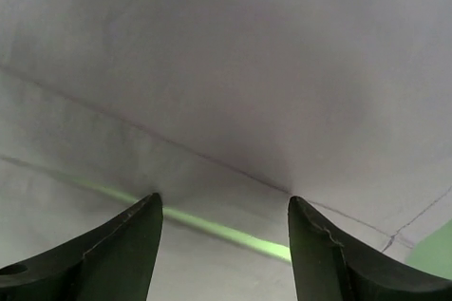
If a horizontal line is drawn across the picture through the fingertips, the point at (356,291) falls below it.
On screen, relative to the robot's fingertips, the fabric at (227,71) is higher.
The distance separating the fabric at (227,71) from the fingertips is 56 millimeters.
